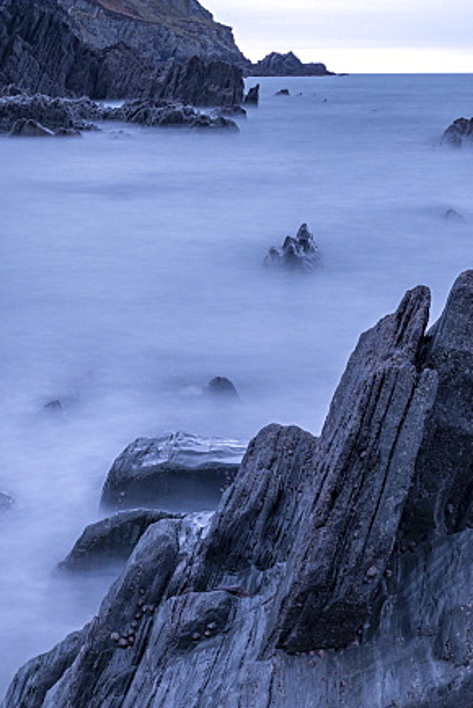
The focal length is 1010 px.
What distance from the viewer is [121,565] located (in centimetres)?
745

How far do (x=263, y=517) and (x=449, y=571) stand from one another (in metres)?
1.13

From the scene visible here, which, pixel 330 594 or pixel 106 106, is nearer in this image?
pixel 330 594

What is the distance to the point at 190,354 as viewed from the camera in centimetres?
1408

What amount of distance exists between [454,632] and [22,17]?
2710 inches

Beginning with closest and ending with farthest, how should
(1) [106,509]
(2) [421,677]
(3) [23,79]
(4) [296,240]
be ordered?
(2) [421,677] → (1) [106,509] → (4) [296,240] → (3) [23,79]

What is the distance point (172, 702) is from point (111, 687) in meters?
0.60

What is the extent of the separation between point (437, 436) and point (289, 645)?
1391 mm

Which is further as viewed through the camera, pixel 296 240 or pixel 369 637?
pixel 296 240

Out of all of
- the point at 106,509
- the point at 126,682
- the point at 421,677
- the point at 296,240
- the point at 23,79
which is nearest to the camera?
the point at 421,677

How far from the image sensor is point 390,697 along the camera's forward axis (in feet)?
12.1

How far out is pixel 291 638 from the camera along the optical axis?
4081 millimetres

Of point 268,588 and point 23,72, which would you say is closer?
point 268,588

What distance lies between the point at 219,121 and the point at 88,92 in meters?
18.4

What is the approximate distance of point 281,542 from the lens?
5096 mm

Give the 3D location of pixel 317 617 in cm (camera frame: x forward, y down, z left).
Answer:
(407, 107, -33)

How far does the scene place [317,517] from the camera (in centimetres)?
435

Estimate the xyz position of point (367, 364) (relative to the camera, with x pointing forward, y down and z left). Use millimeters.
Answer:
(5250, 56, -685)

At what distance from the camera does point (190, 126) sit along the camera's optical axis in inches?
2293

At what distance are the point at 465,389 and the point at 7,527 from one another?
15.6 feet

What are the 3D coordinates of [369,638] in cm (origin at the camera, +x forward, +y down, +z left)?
(411, 117, -55)

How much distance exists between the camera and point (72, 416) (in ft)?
37.3

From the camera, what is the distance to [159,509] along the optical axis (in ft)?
25.8
